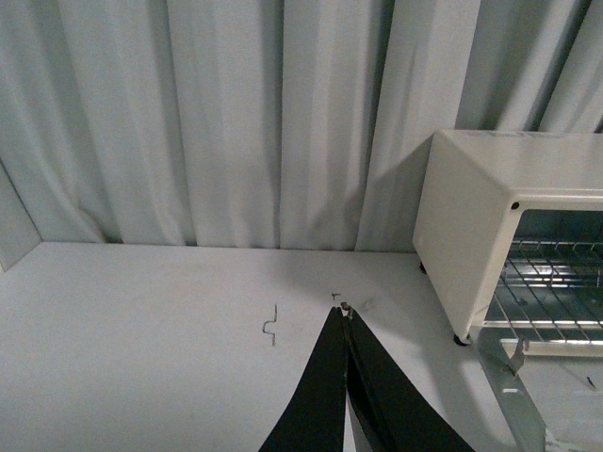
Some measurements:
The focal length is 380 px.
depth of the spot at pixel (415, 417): 6 cm.
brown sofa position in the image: No brown sofa in this image.
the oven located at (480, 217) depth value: 36 cm.
